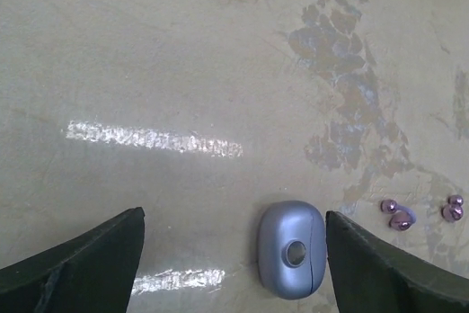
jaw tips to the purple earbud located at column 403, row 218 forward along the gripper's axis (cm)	8.0
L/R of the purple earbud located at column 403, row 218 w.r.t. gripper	right
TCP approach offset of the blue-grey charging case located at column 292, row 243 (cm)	2.5
